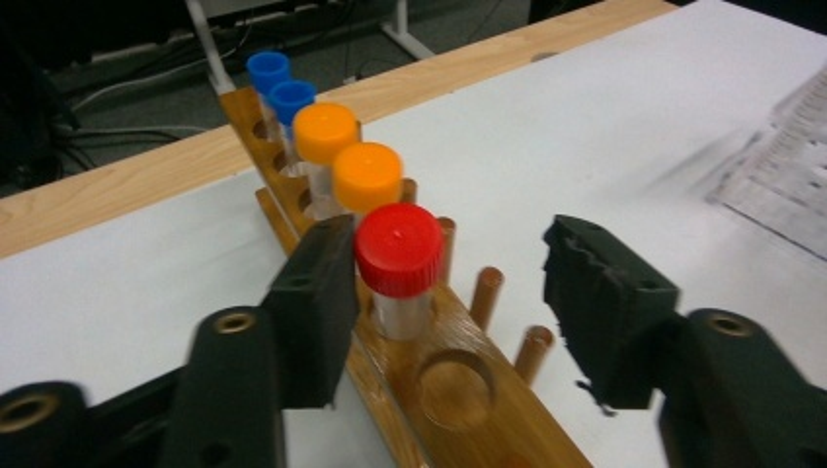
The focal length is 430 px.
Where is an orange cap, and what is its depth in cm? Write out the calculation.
Pixel: (326, 125)
Opposite edges: (295, 134), (357, 134)
Span in the image = 357 - 295 = 62 px
Real span ≈ 2.0 cm
Distance from the camera = focal length · real span / span in the image = 430 · 2.0 / 62 = 13.9 cm
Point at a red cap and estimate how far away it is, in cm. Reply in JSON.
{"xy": [396, 240], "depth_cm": 9.2}
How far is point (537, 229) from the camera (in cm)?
27.6
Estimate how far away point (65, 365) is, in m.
0.216
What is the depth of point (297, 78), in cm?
159.6
